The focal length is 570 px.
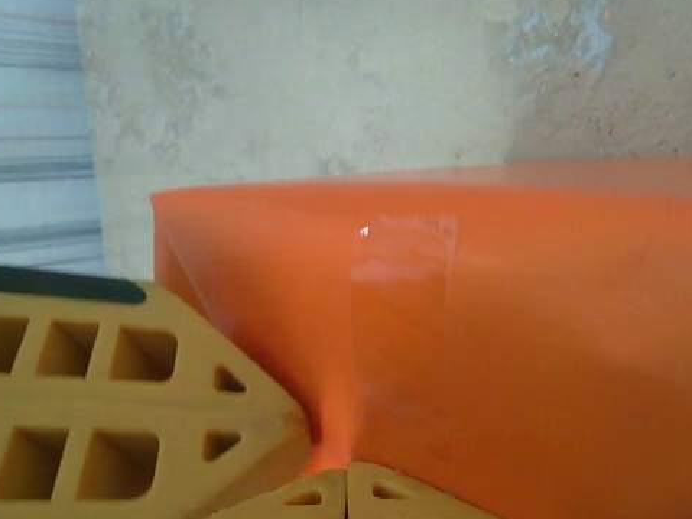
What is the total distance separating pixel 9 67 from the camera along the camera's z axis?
1.927ft

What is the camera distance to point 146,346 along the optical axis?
3.95 inches

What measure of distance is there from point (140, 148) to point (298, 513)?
48.8 cm

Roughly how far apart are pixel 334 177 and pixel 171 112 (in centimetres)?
20.2

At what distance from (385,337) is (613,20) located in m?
0.172

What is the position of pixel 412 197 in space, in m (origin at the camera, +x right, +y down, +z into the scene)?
(0.009, -0.009, 0.081)

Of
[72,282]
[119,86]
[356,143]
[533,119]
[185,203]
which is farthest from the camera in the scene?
[119,86]

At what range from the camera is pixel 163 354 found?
10.2cm

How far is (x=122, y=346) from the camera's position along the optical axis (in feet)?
0.313

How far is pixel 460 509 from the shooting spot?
74 mm

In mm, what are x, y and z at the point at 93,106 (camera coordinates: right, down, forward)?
(-256, -155, 583)

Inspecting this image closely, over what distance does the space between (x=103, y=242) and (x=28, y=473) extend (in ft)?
1.972

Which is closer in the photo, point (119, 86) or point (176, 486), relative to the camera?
point (176, 486)

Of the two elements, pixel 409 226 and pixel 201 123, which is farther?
pixel 201 123

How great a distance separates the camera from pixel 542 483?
2.53 inches

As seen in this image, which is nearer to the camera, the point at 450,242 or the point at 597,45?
the point at 450,242

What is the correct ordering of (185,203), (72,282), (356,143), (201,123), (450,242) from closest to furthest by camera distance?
(450,242)
(72,282)
(185,203)
(356,143)
(201,123)

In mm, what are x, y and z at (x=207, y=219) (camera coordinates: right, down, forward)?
(-29, -8, 119)

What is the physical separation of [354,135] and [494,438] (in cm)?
24.9

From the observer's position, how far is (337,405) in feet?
0.302

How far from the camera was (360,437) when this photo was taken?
89 mm

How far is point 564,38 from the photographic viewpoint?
8.27 inches
